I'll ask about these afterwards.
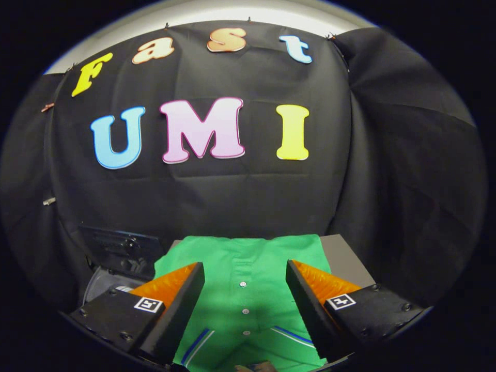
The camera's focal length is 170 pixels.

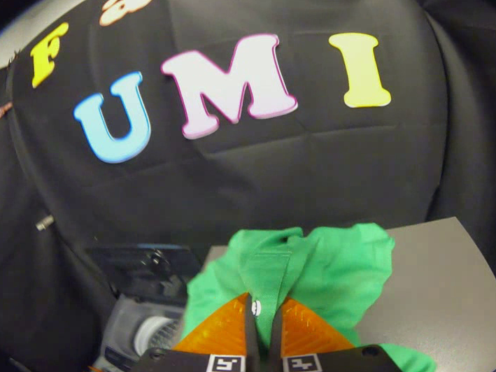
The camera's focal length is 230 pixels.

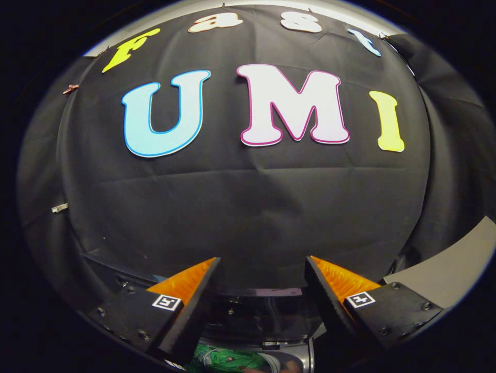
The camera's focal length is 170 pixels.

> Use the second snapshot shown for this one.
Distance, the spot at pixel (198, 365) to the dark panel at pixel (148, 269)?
Approx. 456 mm
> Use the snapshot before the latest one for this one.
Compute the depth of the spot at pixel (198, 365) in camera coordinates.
Approx. 57 mm
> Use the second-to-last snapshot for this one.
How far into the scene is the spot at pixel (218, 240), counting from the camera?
Approx. 873 mm
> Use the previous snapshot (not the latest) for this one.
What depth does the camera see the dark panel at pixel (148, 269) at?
Approx. 443 mm
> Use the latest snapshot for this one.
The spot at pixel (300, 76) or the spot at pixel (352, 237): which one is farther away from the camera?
The spot at pixel (352, 237)
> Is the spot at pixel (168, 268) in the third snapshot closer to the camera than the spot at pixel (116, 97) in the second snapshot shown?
Yes
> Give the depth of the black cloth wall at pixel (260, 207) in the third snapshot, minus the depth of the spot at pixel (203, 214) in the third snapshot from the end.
-272 mm
